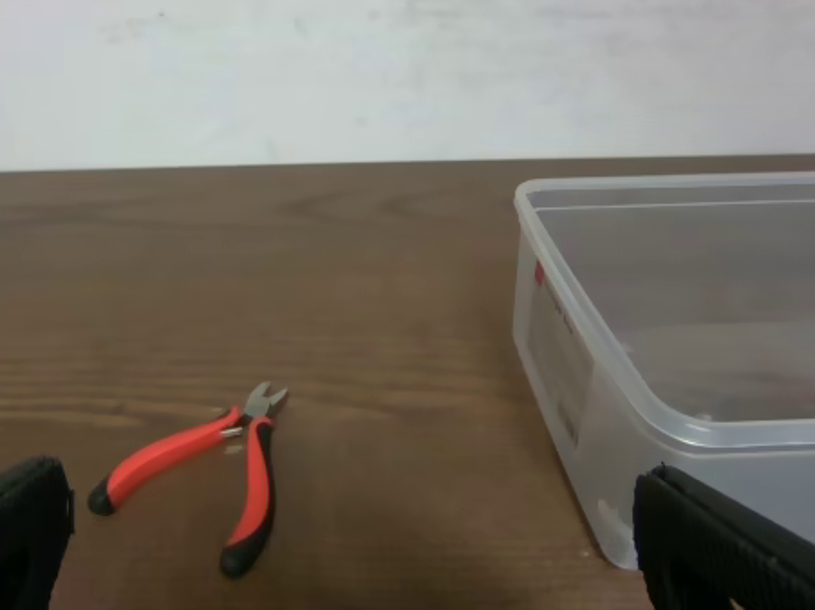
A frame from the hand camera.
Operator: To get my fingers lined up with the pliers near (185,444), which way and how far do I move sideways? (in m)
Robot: left: 0.085
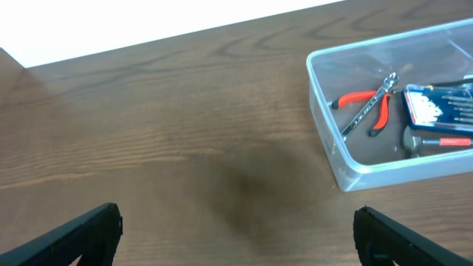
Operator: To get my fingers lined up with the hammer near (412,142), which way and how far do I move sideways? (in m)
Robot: right: 0.242
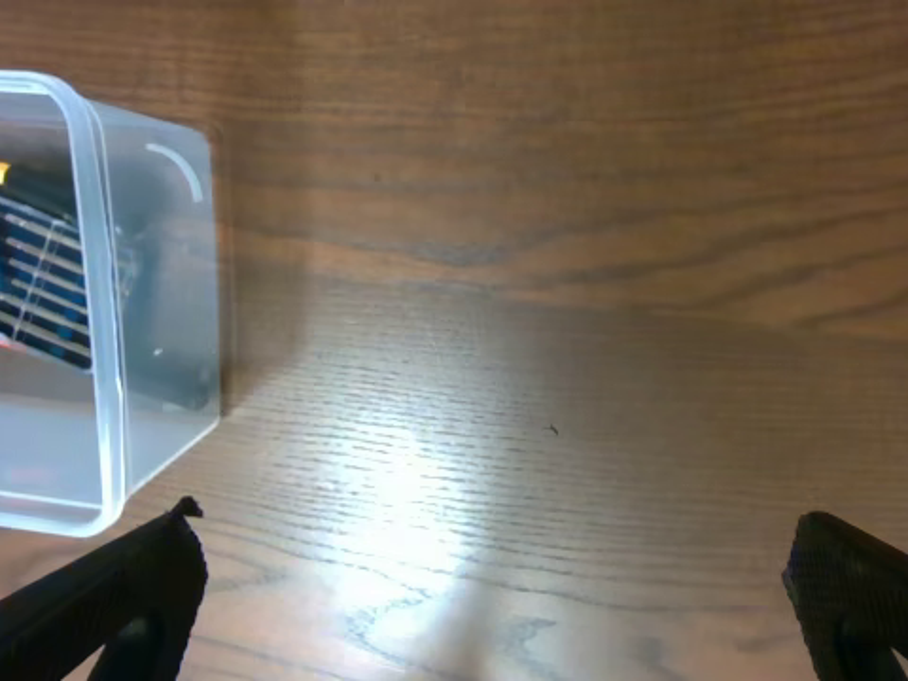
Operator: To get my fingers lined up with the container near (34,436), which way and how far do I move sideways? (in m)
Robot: left: 0.279
